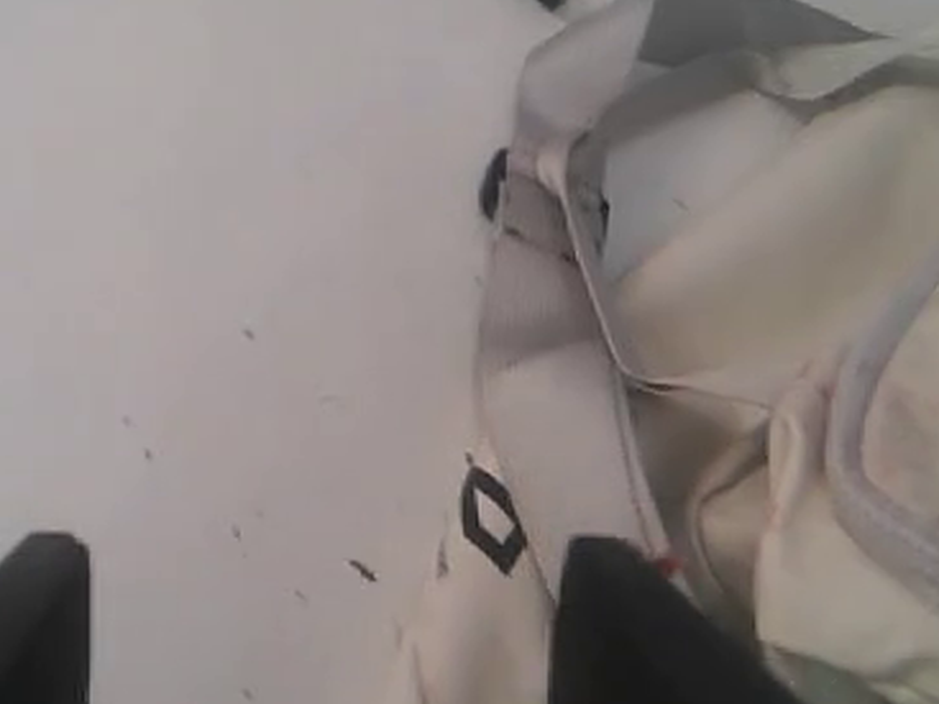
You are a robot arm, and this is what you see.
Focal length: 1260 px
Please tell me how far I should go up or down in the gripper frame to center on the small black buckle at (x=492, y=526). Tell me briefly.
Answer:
Go 10.1 centimetres down.
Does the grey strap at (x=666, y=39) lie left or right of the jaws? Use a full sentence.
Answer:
Compared with the jaws, the grey strap at (x=666, y=39) is off to the right.
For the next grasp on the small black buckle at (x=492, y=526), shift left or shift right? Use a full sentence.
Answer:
For alignment with the small black buckle at (x=492, y=526), the direction of travel is right.
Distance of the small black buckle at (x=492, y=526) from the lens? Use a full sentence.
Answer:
The small black buckle at (x=492, y=526) sits 32.3 centimetres from the camera.
